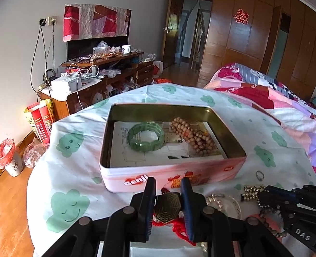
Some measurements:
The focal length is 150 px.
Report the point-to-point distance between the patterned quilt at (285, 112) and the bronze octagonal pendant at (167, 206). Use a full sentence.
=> The vector from the patterned quilt at (285, 112) to the bronze octagonal pendant at (167, 206) has a length of 31.8 inches.
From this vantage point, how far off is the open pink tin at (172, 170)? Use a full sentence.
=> Along the camera's viewing axis, the open pink tin at (172, 170) is 6.3 inches out.
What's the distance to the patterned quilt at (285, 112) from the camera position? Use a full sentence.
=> Along the camera's viewing axis, the patterned quilt at (285, 112) is 21.7 inches out.
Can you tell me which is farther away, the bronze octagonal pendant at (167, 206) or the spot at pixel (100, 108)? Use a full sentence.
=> Of the pair the bronze octagonal pendant at (167, 206) and the spot at pixel (100, 108), the one farther out is the spot at pixel (100, 108).
